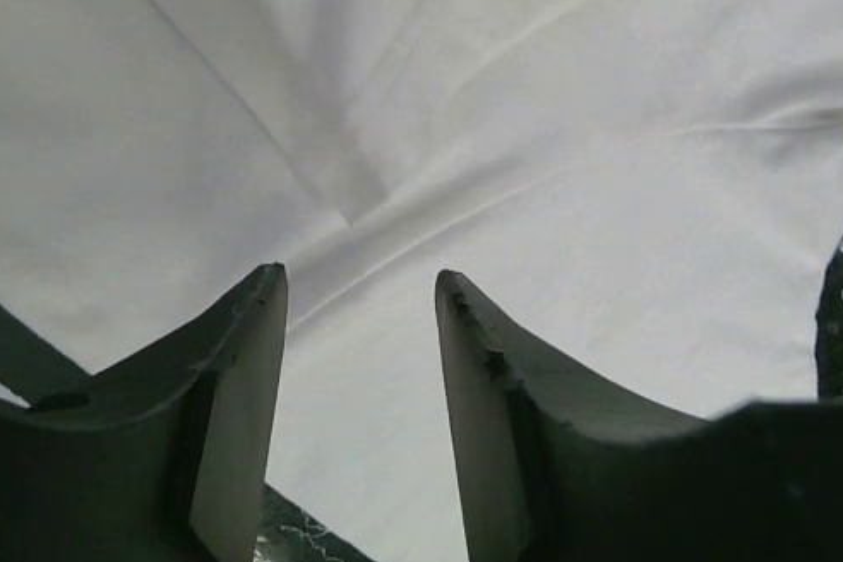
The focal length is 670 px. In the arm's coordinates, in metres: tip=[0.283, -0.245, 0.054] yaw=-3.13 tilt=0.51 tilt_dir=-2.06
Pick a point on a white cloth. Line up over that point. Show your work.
White cloth: at (163, 36)
Spot straight below the gripper: (322, 201)
Gap right in the image ≈ -0.037 m
Gap up in the image ≈ 0.047 m
Image right, in the arm's axes = (cos(yaw), sin(yaw)) = (cos(-3.13), sin(-3.13)) = (-1.000, -0.012)
Image up, in the arm's axes = (-sin(yaw), cos(yaw)) = (0.012, -1.000)
Move = gap right × image right + gap up × image up = -0.037 × (-1.000, -0.012) + 0.047 × (0.012, -1.000) = (0.038, -0.047) m
Target = tip + move = (0.283, -0.245) + (0.038, -0.047) = (0.321, -0.292) m
Length of the move = √(0.038² + (-0.047)²) = 0.060 m
Lined up before the move (within 0.02 m)? 0.060 ≥ 0.02, so no
